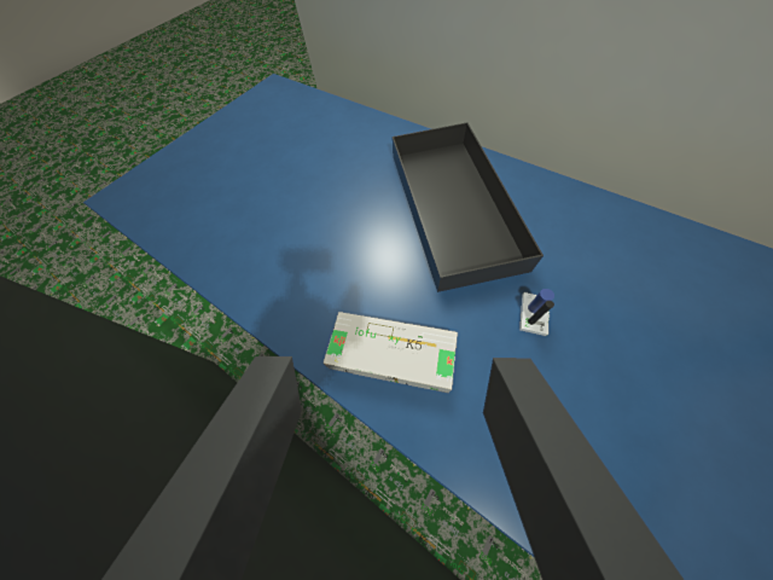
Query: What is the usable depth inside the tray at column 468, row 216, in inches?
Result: 1.9
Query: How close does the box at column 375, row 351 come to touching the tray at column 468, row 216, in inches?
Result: 3.2
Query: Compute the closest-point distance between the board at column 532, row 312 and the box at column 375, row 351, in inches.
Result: 4.2
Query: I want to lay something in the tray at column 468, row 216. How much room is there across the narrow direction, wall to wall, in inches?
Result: 6.6
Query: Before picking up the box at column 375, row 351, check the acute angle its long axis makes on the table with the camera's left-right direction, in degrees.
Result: 12
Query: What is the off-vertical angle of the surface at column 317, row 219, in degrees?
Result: 90
